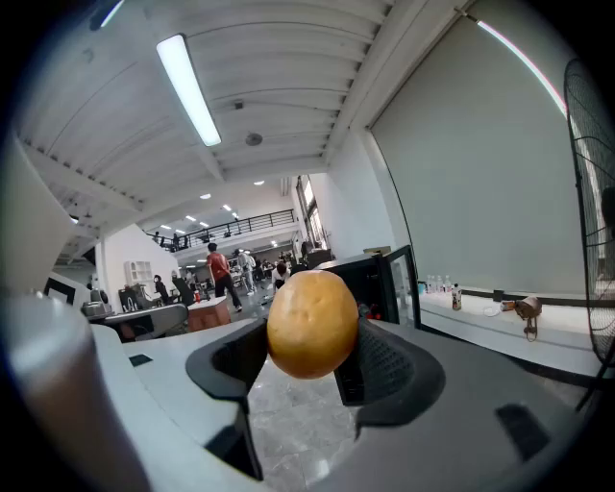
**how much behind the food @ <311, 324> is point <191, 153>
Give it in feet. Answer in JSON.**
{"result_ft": 5}

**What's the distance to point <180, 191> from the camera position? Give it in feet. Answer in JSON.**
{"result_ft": 7}

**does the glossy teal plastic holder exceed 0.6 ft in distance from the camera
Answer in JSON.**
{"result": null}

